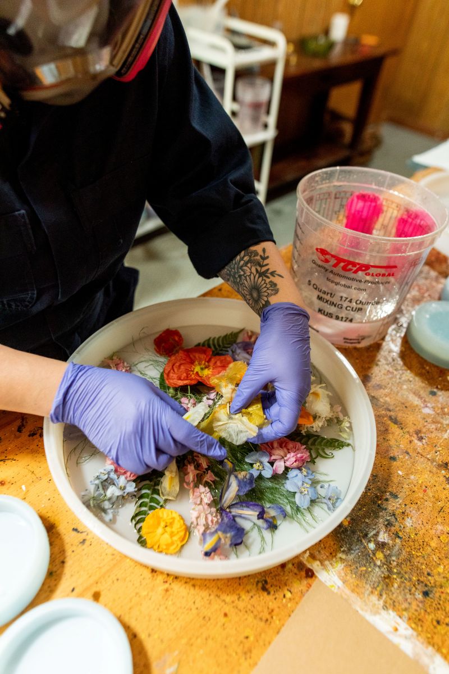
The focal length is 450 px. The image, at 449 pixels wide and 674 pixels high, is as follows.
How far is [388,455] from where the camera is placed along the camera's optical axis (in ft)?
2.44

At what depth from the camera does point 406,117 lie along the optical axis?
4.29 metres

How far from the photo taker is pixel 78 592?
542 mm

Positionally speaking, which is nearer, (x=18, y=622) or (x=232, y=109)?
(x=18, y=622)

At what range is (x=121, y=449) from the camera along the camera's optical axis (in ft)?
2.05

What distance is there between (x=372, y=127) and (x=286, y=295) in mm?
3934

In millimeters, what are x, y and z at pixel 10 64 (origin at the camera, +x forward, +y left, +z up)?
(479, 228, 290)

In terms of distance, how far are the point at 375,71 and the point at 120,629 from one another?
357cm

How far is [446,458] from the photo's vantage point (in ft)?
2.48

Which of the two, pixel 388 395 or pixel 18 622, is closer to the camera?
pixel 18 622

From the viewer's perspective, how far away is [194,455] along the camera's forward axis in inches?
27.1

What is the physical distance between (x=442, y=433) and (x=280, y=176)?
256 cm

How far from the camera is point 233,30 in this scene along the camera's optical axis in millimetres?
2451

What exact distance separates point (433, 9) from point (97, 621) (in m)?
4.77

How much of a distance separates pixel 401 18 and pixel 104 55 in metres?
4.22

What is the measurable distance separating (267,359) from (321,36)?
9.95ft

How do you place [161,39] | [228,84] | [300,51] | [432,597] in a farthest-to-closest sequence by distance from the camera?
[300,51], [228,84], [161,39], [432,597]

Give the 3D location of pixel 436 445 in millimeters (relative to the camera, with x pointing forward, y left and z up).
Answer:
(771, -364, -187)

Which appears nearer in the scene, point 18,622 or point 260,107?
point 18,622

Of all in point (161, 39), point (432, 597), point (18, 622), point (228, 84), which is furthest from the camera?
point (228, 84)

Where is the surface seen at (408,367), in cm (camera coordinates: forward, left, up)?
(91, -37, -6)

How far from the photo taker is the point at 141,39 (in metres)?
0.53

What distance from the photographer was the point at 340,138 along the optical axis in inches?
138
